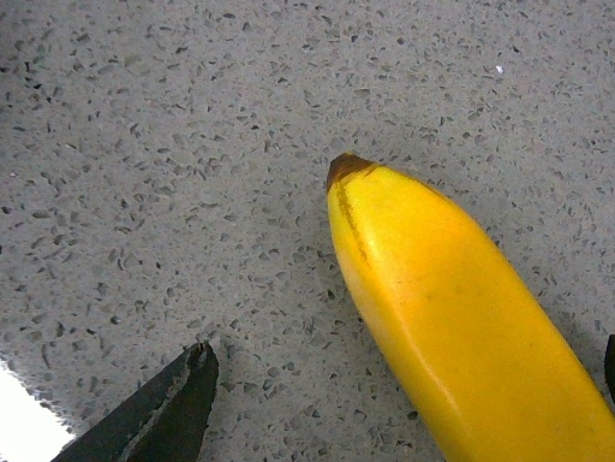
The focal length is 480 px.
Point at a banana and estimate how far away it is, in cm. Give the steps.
Position in the image: (477, 347)
Opposite edges: (408, 396), (548, 316)
Span in the image = √((548 − 408)² + (396 − 316)²) = 161 px
Actual span ≈ 3.4 cm
Distance from the camera = focal length × actual span ÷ span in the image = 480 × 3.4 ÷ 161 = 10.1 cm
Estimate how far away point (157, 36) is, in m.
0.131
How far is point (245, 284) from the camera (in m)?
0.121
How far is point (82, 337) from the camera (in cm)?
10.7
